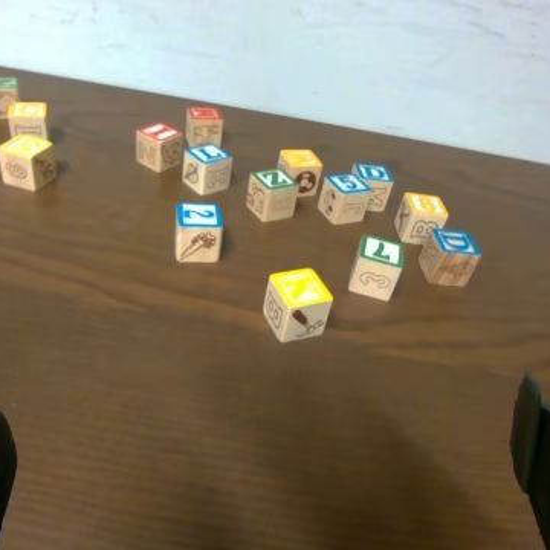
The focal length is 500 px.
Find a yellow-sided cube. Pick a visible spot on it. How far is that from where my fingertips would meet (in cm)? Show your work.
Where the fingertips would meet: pixel (257, 455), depth ≈ 9.5 cm
Yellow-sided cube: pixel (298, 298), depth ≈ 29.1 cm
Ahead = object depth - fingertip depth = 29.1 - 9.5 = 19.6 cm
Right of the fingertips ≈ 2.4 cm
Down from the fingertips ≈ -2.0 cm
Distance = √(ahead² + right² + down²) = √(19.6² + 2.4² + (-2.0)²) = 19.8 cm
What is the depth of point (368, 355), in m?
0.306
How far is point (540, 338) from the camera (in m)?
0.341
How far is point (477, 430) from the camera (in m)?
0.273
